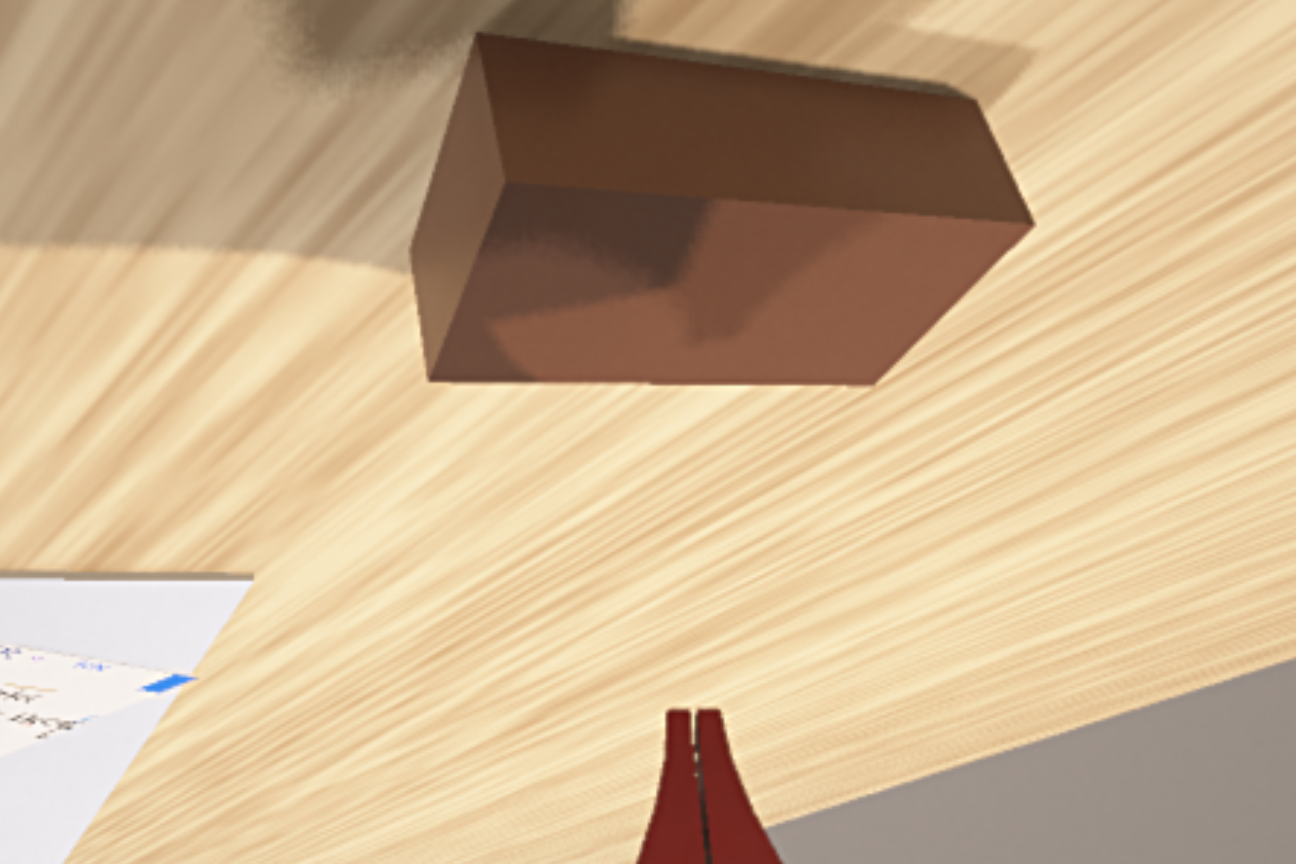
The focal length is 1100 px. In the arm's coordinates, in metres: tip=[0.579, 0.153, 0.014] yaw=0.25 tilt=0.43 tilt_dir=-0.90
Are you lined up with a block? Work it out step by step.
Block: at (696, 223)
Going straight down, the gripper lands at: (591, 284)
Error right in the picture: about 0.007 m
Error up in the picture: about 0.037 m
Picture right, in the arm's axes = (cos(yaw), sin(yaw)) = (cos(0.25), sin(0.25)) = (0.969, 0.247)
Picture up, in the arm's axes = (-sin(yaw), cos(yaw)) = (-0.247, 0.969)
Move = error right * picture right + error up * picture up = 0.007 * (0.969, 0.247) + 0.037 * (-0.247, 0.969) = (-0.002, 0.038) m
New position = tip + move = (0.579, 0.153) + (-0.002, 0.038) = (0.577, 0.191) m
Distance to move = sqrt((-0.002)^2 + 0.038^2) = 0.038 m
Lined up (within 0.02 m)? 0.038 >= 0.02, so no
